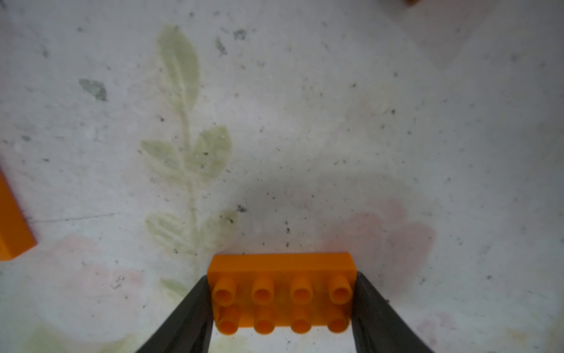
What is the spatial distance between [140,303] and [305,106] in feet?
0.398

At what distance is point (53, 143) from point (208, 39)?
73mm

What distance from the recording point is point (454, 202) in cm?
8.5

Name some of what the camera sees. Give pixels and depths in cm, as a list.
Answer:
- table (305, 122): 7.5 cm
- orange brick (280, 305): 8.8 cm

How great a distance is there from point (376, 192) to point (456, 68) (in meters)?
0.049

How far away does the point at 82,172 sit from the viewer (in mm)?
81

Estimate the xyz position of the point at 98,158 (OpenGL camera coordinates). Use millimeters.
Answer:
(-73, 5, -79)

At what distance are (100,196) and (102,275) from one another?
0.040m

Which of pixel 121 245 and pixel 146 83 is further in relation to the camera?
pixel 121 245

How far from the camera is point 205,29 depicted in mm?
66

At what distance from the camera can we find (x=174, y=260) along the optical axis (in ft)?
0.307

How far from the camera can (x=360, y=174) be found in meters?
0.081

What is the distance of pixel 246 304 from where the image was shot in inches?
3.47

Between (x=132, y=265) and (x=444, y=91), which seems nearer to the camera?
(x=444, y=91)

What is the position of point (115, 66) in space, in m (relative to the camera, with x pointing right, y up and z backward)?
(-0.058, 0.035, -0.070)

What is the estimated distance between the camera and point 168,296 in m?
0.100

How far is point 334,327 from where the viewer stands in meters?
0.089
